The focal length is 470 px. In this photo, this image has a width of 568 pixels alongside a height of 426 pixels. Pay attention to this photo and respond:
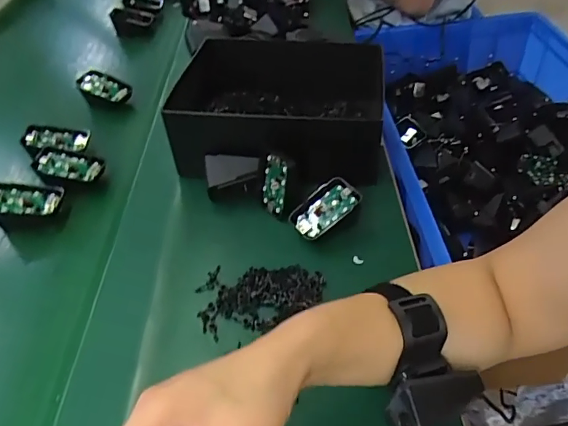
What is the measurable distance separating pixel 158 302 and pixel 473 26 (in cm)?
72.9

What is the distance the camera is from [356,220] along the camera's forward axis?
494mm

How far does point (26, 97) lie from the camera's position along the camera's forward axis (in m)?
1.361

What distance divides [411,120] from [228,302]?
510mm

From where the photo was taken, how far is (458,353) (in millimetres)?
326

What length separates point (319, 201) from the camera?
474 millimetres

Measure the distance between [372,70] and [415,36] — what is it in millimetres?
245

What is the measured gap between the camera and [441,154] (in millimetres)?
743

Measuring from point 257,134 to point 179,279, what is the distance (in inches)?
6.56

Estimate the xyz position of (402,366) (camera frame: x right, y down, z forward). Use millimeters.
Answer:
(78, 100, 303)

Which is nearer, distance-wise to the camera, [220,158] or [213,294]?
[213,294]

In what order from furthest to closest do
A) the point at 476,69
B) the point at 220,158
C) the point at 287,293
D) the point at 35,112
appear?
the point at 35,112 > the point at 476,69 > the point at 220,158 > the point at 287,293

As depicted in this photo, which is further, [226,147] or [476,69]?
[476,69]

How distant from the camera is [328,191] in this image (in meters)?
0.475

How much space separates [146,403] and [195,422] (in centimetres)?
2.6

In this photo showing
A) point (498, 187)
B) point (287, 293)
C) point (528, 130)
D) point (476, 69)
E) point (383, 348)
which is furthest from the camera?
point (476, 69)

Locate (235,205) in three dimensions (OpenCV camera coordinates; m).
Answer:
(-0.050, -0.008, 0.506)

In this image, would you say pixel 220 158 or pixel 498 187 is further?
pixel 498 187

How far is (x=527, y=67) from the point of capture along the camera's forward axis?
840 mm

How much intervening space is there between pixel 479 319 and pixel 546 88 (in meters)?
0.705

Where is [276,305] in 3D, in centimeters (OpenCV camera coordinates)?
(-0.6, 8.1, 41.6)

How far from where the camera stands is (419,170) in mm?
709

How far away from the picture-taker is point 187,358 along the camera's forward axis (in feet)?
1.302
